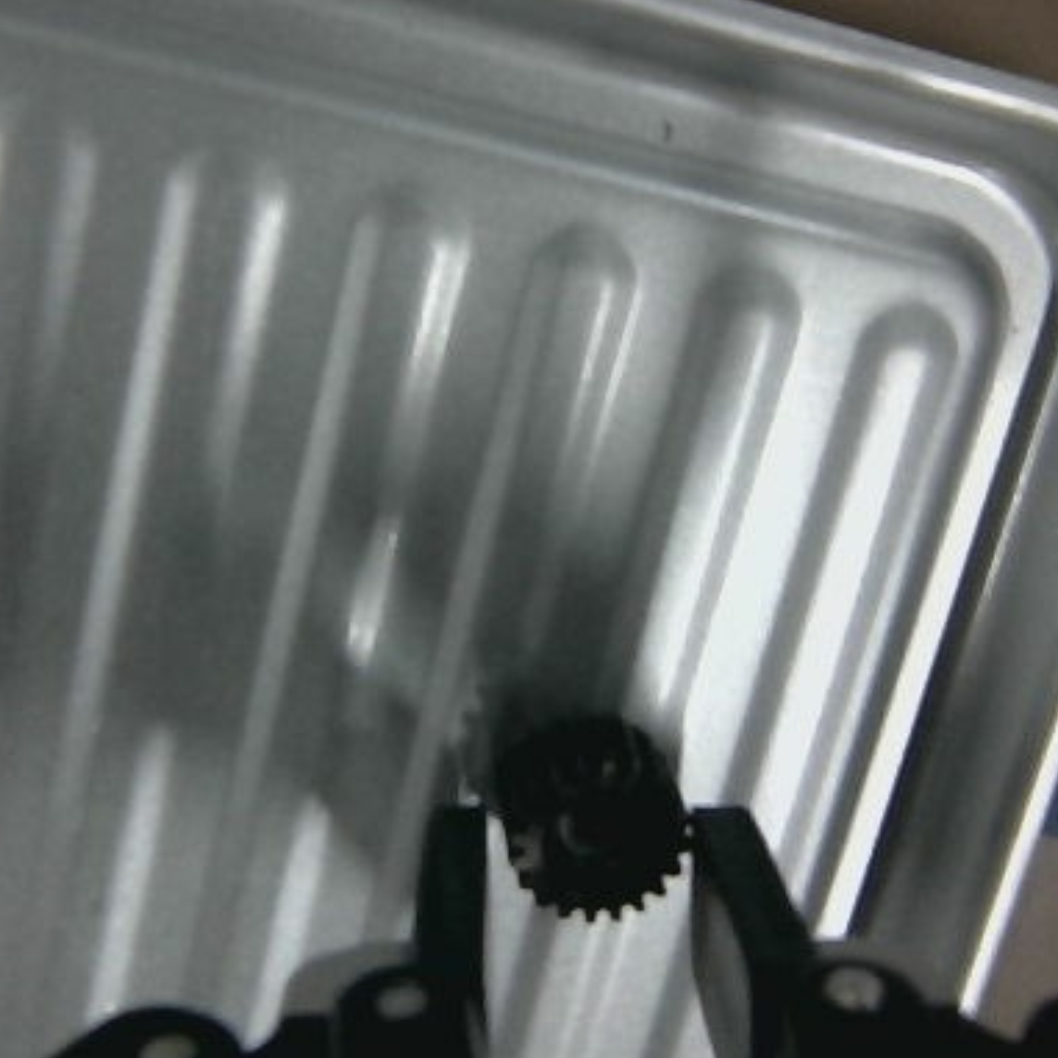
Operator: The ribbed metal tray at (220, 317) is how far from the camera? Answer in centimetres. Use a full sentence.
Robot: Seen from the camera, the ribbed metal tray at (220, 317) lies at a depth of 14 centimetres.
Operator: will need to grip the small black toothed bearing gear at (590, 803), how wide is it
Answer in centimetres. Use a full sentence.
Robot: The small black toothed bearing gear at (590, 803) is roughly 2 centimetres across.
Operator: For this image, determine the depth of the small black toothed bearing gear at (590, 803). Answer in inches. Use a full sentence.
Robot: The range from the camera to the small black toothed bearing gear at (590, 803) is 6 inches.
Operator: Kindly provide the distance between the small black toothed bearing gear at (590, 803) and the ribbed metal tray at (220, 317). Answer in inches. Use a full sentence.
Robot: Measured in 3D, the distance from the small black toothed bearing gear at (590, 803) to the ribbed metal tray at (220, 317) is 3 inches.
